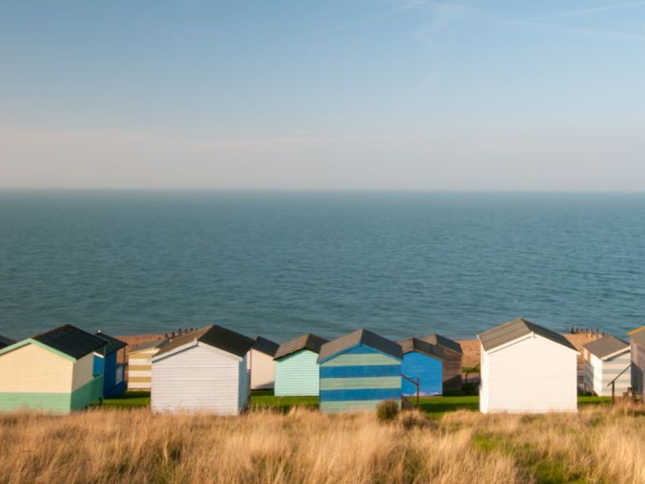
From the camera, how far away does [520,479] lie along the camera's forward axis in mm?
8351

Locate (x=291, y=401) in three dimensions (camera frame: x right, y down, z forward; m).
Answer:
(-1.19, 7.03, 29.25)

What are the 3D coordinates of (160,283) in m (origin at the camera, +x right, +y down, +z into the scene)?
(-19.22, 5.06, 82.47)

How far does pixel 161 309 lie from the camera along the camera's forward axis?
67.5 metres

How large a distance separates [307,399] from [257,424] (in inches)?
493

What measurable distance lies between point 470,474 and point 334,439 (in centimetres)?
344

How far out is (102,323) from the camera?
62246 mm

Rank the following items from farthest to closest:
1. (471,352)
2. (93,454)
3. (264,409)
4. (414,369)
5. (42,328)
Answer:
1. (42,328)
2. (471,352)
3. (414,369)
4. (264,409)
5. (93,454)

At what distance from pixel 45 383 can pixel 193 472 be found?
773 inches

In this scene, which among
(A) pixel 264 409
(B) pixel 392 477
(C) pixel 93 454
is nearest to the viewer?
(B) pixel 392 477

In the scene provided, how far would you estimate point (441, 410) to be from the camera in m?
27.3

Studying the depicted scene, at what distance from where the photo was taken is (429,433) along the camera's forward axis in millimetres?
14062

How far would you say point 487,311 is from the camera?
64.3 m

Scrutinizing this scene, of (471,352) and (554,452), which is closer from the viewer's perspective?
(554,452)

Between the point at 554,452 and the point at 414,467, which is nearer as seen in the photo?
the point at 414,467

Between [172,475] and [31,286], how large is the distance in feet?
258

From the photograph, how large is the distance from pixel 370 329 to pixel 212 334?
31.6m

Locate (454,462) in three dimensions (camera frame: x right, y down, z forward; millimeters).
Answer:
(1796, 2962, 8645)

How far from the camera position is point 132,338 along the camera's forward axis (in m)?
54.4

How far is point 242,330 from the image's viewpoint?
5813 centimetres

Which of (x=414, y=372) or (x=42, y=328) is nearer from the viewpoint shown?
(x=414, y=372)

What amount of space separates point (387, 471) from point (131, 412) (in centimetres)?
1685

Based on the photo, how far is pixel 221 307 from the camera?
68.1m
